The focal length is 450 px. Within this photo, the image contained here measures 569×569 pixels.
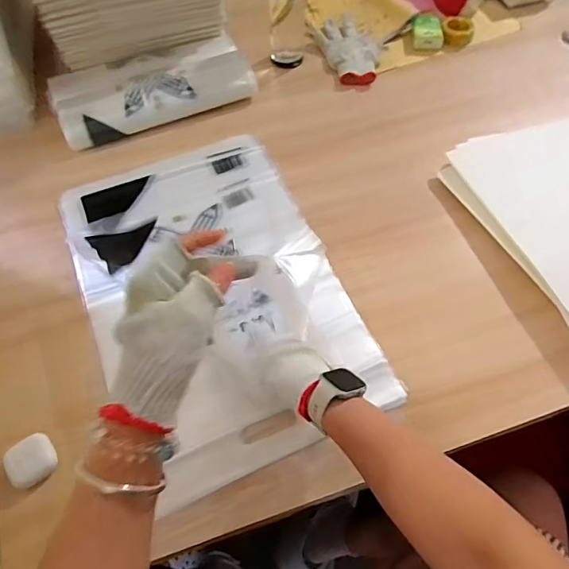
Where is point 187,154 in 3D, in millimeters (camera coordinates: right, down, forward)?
(-163, -219, 756)

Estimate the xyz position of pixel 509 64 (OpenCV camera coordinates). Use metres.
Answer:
(0.457, -0.446, 0.908)

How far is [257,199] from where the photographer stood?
27.64 inches

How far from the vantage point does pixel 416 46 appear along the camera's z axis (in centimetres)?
92.7

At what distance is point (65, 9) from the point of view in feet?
2.444

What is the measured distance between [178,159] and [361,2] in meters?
0.569

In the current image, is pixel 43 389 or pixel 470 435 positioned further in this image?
pixel 43 389

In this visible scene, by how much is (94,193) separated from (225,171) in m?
0.212

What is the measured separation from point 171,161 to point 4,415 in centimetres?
44.4

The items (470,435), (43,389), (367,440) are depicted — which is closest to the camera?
(367,440)

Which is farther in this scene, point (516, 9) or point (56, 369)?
point (516, 9)

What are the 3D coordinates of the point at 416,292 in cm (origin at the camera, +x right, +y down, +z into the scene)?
(19.1, 1.1, 65.2)

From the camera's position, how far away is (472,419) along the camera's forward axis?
20.52 inches

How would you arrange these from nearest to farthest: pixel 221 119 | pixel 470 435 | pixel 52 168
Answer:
1. pixel 470 435
2. pixel 52 168
3. pixel 221 119

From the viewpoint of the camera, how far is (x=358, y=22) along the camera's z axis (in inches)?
37.28

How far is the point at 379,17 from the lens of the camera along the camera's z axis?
0.949 meters

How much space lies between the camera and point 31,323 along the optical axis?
23.52 inches

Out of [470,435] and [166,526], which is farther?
[470,435]

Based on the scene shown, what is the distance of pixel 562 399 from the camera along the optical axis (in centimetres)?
52.9

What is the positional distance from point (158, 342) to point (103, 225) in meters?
0.448

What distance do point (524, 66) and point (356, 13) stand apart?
0.364 metres

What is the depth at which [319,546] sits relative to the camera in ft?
2.792

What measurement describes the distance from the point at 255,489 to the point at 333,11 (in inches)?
37.56
